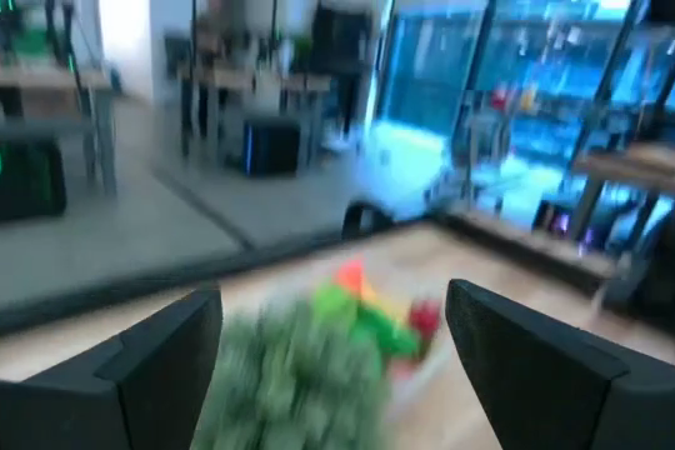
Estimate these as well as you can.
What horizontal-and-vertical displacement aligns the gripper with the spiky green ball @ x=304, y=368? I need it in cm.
Needs 1 cm left and 9 cm down to point at the spiky green ball @ x=304, y=368.
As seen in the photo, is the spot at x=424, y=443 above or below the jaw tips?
In the photo, the spot at x=424, y=443 is below the jaw tips.
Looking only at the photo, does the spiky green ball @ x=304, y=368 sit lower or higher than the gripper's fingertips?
The spiky green ball @ x=304, y=368 is lower in the photo.
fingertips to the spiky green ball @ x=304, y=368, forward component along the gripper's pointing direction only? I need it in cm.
That'd be 9 cm.
